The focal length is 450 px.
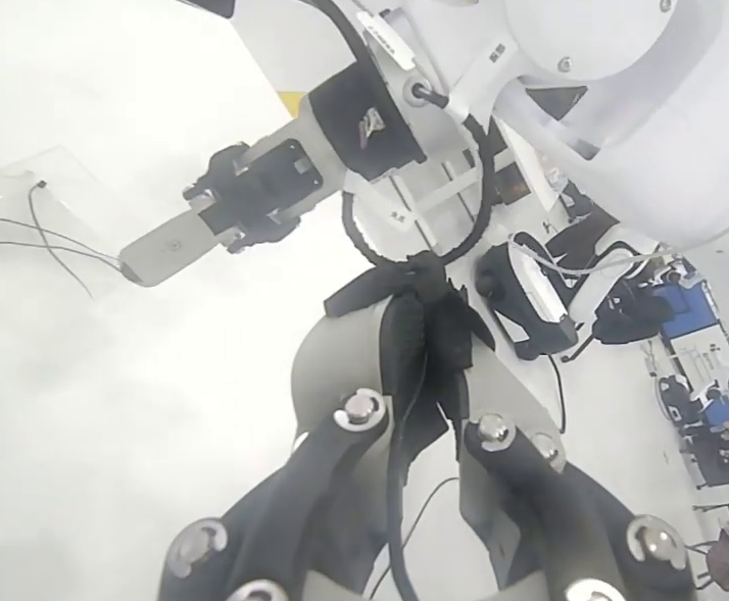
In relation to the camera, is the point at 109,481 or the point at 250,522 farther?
the point at 109,481

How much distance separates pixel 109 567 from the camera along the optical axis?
30.6 centimetres

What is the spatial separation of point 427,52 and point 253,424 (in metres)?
0.33

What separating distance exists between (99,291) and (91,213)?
6.5cm

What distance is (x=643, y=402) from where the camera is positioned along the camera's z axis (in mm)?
4355

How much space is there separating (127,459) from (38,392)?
0.223 feet

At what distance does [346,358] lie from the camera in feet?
0.36

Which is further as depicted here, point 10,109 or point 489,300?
point 489,300

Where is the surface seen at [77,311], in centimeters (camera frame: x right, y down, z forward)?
(-19.3, 0.9, 35.6)

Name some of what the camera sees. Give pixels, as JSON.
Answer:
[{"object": "curved stalk", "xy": [324, 4]}, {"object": "clear tray", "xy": [4, 205]}, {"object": "thin black zip tie", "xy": [65, 237]}]

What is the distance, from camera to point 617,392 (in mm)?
3774

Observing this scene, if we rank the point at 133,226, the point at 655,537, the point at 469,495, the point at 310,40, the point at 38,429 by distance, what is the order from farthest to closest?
the point at 310,40
the point at 133,226
the point at 38,429
the point at 469,495
the point at 655,537

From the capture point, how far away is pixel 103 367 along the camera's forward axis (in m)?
0.35

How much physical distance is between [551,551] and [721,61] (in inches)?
9.21

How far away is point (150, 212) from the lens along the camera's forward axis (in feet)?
1.41

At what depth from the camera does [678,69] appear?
0.19 metres

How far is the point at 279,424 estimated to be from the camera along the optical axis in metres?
0.43

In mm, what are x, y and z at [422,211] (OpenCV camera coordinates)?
(331, -464, 2381)
